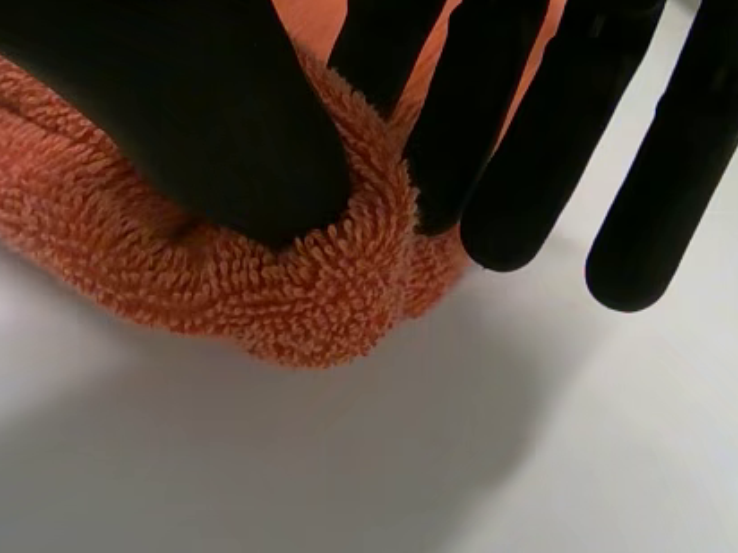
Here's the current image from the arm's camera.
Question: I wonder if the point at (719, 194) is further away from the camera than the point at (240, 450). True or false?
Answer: True.

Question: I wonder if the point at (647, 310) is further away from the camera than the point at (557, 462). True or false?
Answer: True.

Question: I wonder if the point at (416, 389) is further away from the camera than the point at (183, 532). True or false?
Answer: True.

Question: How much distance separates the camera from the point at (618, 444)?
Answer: Somewhere near 7.0 inches.

